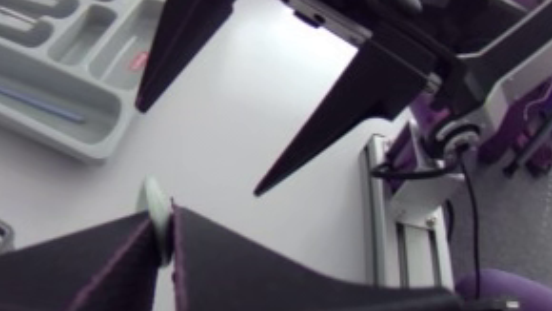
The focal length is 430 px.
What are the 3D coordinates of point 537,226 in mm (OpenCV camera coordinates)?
(1225, 352, 1722)

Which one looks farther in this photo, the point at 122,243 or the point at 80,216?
the point at 80,216

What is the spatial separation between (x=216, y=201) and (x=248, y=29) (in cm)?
31.2

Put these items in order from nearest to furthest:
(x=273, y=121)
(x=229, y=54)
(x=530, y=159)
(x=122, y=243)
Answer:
(x=122, y=243) → (x=273, y=121) → (x=229, y=54) → (x=530, y=159)

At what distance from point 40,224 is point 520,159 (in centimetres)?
202.6

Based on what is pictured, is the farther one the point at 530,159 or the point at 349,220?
the point at 530,159

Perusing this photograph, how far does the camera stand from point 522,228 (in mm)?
1677

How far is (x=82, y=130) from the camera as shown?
40.7 centimetres

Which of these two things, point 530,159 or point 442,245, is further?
point 530,159

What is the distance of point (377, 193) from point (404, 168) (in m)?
0.039

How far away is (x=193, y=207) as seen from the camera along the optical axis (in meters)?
0.401

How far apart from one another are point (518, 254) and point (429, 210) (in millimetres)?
1484

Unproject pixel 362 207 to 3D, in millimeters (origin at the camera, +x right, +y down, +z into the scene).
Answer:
(97, 57, 471)

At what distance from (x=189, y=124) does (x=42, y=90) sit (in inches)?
6.58

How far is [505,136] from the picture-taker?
1.731 meters

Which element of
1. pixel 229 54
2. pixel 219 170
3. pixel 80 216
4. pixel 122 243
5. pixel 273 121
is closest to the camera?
pixel 122 243

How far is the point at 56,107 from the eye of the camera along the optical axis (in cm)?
41.0

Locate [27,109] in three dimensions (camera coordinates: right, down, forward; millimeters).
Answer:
(-260, -44, 399)

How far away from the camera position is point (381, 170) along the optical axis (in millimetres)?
433

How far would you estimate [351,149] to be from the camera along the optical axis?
525 mm

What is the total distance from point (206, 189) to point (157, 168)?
0.175ft

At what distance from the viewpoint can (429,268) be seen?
396 millimetres

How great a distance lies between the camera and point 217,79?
20.85 inches
